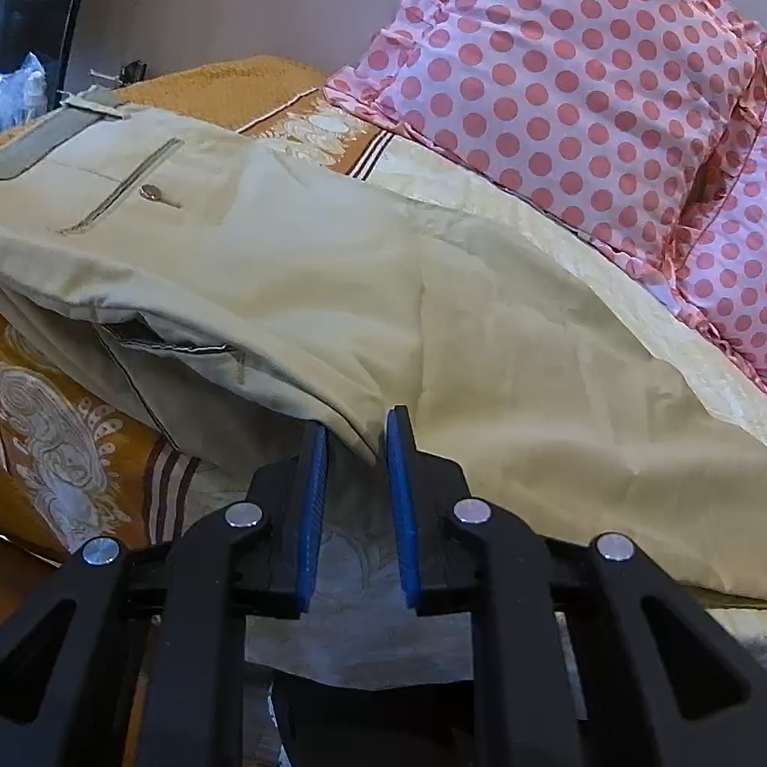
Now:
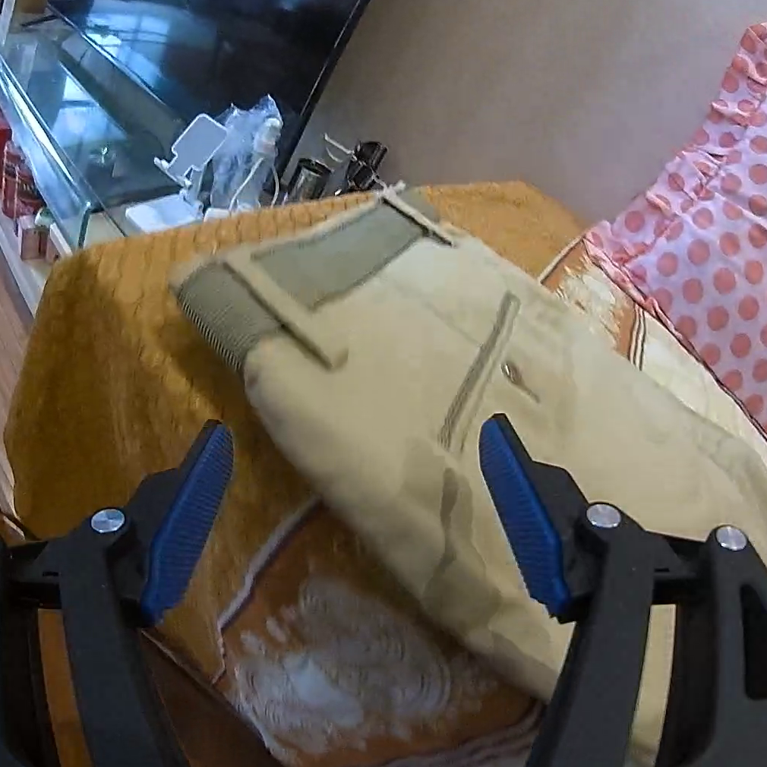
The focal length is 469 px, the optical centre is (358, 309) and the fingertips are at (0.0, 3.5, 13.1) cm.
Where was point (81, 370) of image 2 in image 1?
out of view
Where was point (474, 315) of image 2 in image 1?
[122, 161]
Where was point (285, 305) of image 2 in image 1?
out of view
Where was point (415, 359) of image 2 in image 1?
[57, 200]
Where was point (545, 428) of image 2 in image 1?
[181, 224]
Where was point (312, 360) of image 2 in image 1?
out of view
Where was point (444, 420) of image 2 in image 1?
[66, 228]
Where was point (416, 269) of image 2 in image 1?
[79, 143]
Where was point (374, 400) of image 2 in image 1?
[4, 219]
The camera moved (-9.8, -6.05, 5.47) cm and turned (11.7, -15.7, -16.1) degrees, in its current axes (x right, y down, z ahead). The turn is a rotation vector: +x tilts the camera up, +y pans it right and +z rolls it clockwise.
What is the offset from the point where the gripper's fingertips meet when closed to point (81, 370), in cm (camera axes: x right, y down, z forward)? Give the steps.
Same point in image 1: out of view, so can't triangulate
Depth: about 18.7 cm
Right of the camera: about -12.7 cm
Down from the camera: about 2.8 cm
From the fingertips = (right, down, depth) - fingertips = (-12.7, 2.8, 18.7) - (0.0, 3.5, 13.1) = (-12.7, -0.7, 5.6) cm
Is that point where the fingertips would close? no
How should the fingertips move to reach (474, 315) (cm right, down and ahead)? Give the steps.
Same point in image 1: (122, 161)
Lens distortion: too large to triangulate
Depth: about 22.2 cm
Right of the camera = (x - centre x) * depth / focal length = (474 - 358) * 22.2 / 469 = 5.5 cm
Down from the camera = (y - centre y) * depth / focal length = (315 - 309) * 22.2 / 469 = 0.3 cm
From the fingertips = (right, down, depth) - fingertips = (5.5, 0.3, 22.2) - (0.0, 3.5, 13.1) = (5.5, -3.2, 9.1) cm
Is that point where the fingertips would close? no
